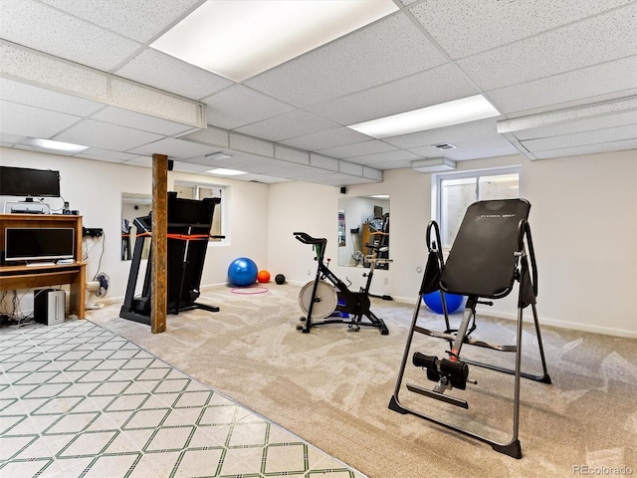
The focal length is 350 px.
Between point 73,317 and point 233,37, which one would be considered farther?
point 73,317

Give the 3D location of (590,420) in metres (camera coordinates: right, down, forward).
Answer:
(1.84, 1.23, 2.40)

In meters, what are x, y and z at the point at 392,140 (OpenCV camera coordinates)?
(0.91, -1.20, 4.35)

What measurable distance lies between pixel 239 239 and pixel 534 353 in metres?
6.10

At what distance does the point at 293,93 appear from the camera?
9.30 feet

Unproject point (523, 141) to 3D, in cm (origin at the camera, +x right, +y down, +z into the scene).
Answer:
(229, -109, 396)

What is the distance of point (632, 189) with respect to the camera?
434cm

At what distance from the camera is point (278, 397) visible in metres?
2.69

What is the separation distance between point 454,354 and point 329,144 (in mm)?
3083

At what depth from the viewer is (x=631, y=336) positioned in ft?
14.3

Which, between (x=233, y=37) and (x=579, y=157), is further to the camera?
(x=579, y=157)

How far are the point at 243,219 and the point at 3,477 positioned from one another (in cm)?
657

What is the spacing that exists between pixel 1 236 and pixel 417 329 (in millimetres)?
5205

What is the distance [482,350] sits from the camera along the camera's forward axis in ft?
12.5

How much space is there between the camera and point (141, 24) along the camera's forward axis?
1912 millimetres

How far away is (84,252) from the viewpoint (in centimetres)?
556

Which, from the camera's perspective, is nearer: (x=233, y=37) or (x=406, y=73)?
(x=233, y=37)

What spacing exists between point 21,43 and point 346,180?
4.87 m

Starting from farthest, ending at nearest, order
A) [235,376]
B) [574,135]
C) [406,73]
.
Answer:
[574,135] > [235,376] > [406,73]

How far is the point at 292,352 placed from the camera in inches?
145

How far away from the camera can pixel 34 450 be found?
203 centimetres

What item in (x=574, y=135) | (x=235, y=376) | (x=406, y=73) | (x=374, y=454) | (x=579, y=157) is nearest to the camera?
(x=374, y=454)

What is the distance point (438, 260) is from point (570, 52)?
152cm
